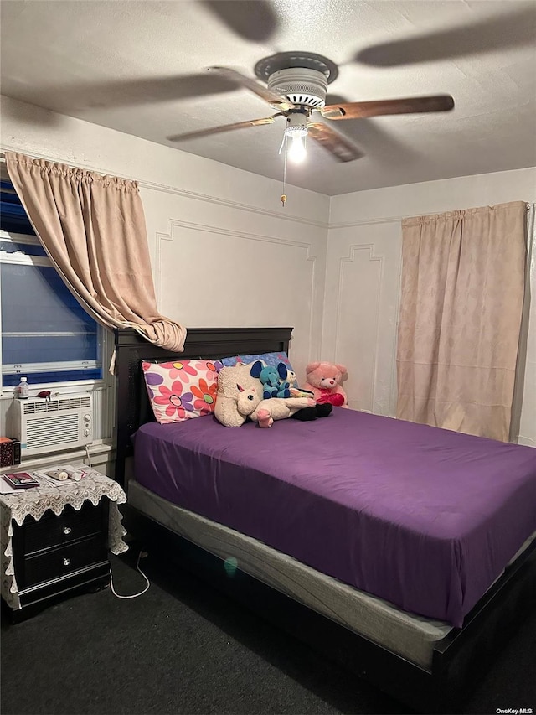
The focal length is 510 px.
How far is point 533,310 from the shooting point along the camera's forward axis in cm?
362

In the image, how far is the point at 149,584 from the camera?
9.09 ft

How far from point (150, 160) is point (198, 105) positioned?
813 millimetres

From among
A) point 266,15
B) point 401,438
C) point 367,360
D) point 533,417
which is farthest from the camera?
point 367,360

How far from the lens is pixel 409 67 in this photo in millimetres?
2182

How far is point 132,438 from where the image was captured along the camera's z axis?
127 inches

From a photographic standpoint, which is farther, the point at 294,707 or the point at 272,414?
the point at 272,414

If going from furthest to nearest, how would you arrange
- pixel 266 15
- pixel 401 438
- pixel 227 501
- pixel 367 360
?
pixel 367 360 > pixel 401 438 > pixel 227 501 > pixel 266 15

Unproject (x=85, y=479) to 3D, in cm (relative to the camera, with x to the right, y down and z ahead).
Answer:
(-97, 65, 273)

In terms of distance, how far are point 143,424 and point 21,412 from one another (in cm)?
75

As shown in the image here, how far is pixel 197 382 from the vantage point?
134 inches

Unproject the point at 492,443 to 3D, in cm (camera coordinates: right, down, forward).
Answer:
(133, 51, 303)

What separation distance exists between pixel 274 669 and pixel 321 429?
4.63 ft

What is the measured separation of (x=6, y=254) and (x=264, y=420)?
1.78m

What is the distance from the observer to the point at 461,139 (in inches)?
120

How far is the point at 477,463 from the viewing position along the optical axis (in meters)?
2.62

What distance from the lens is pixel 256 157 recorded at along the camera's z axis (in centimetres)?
358

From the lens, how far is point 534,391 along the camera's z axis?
11.9 feet

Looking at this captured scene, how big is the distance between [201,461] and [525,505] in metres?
1.61

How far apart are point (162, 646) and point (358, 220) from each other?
362cm

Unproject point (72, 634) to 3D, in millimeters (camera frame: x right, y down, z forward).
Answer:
(-898, 1269, 2348)

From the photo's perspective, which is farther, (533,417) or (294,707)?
(533,417)

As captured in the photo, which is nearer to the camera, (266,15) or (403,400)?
(266,15)
